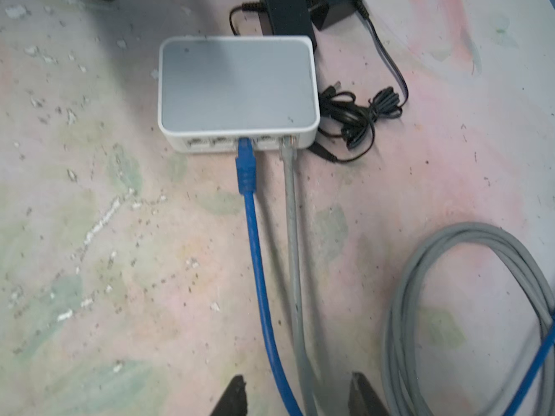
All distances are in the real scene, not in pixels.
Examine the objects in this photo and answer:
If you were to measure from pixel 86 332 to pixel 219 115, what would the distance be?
14.7 cm

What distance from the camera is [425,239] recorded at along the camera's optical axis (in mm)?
237

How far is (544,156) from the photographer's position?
29.9 centimetres

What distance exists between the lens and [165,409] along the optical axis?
6.62 inches

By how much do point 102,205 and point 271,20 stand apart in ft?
0.571

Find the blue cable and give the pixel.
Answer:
[259, 269]

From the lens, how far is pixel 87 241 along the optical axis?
183 millimetres

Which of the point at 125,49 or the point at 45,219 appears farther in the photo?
the point at 125,49

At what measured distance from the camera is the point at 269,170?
0.729ft

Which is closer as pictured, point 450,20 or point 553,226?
point 553,226

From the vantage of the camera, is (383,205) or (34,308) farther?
(383,205)

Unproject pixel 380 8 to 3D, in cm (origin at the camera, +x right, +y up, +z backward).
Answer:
(10.5, 18.7, -29.3)

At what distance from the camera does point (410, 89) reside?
0.907 ft

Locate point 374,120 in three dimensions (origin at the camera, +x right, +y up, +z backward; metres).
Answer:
(0.085, 0.070, -0.248)

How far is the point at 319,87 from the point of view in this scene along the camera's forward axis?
252 millimetres

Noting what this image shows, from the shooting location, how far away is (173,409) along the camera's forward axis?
0.554 feet

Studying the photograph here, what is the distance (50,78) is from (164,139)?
7.9 cm

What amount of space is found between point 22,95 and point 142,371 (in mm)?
181
